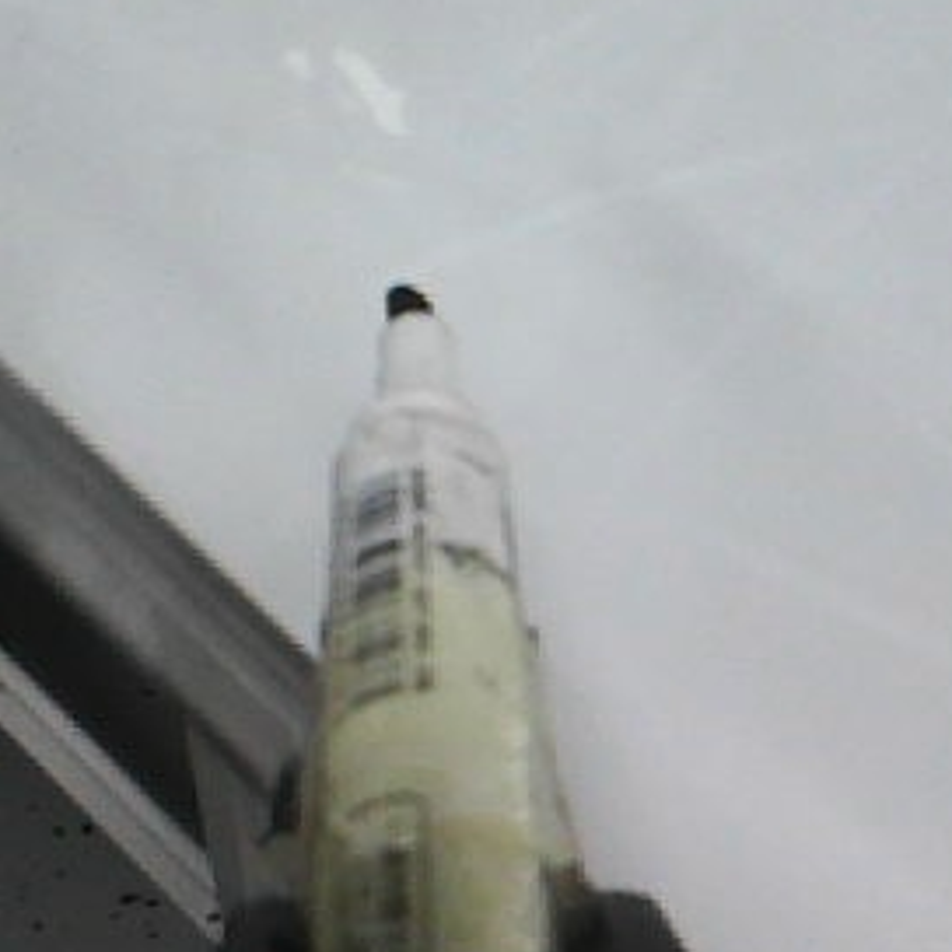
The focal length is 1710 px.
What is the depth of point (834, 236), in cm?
20.7
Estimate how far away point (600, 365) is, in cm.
22.1
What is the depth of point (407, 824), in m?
0.104
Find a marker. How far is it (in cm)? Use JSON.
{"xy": [439, 873], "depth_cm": 10.2}
